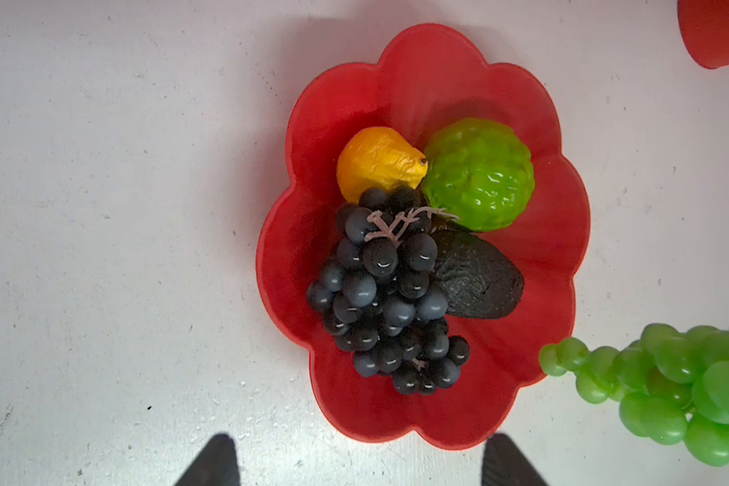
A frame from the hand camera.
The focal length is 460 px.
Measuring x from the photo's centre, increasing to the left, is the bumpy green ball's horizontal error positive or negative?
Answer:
negative
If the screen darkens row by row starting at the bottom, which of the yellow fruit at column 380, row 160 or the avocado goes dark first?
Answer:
the avocado
